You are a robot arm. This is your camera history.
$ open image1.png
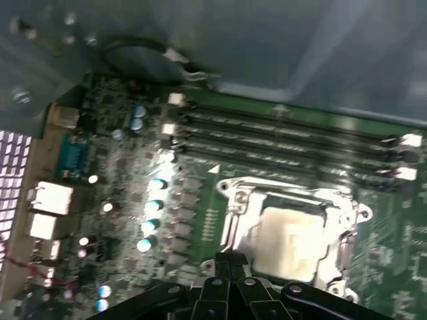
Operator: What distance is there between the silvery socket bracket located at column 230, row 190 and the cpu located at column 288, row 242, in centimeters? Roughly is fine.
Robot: 5
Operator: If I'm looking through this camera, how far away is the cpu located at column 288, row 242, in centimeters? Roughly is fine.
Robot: 17
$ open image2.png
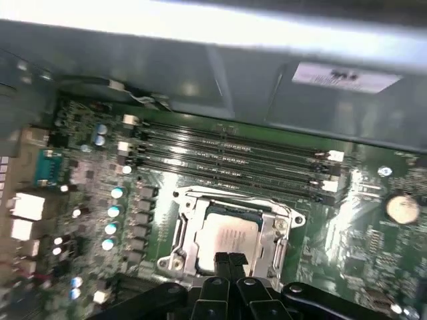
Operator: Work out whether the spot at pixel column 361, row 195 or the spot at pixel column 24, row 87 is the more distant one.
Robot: spot at pixel column 361, row 195
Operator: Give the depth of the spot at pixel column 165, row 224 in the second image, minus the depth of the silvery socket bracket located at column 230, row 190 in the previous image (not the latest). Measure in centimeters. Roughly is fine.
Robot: 3
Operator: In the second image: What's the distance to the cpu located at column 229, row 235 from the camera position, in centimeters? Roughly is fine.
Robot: 20
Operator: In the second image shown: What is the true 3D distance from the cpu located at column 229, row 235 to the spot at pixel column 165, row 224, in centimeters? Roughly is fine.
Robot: 5
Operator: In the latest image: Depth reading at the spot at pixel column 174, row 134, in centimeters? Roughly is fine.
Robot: 21
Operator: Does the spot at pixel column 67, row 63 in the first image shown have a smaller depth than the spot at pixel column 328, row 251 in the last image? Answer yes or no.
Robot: Yes.
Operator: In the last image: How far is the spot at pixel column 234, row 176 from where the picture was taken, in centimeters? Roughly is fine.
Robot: 20
